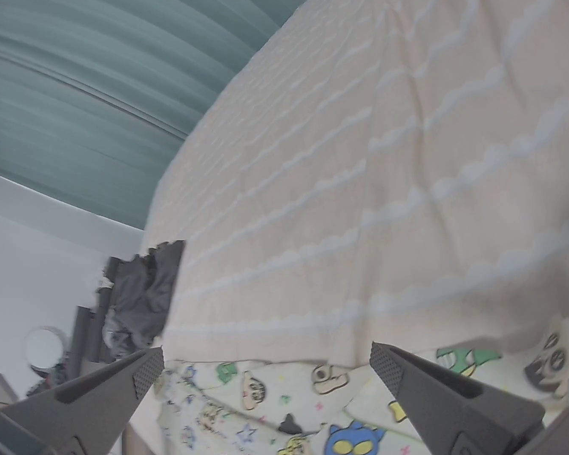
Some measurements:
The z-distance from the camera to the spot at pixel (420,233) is one hundred sixty-three millimetres.
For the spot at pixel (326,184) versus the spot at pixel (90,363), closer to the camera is the spot at pixel (326,184).
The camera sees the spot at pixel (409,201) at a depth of one hundred eighty-one millimetres.
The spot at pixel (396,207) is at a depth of one hundred eighty-five millimetres.
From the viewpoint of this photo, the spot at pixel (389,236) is one hundred eighty millimetres away.
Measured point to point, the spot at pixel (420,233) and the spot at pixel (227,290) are two hundred eighty-four millimetres apart.
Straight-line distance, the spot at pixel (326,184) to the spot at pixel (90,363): two thousand seven hundred sixty-four millimetres.
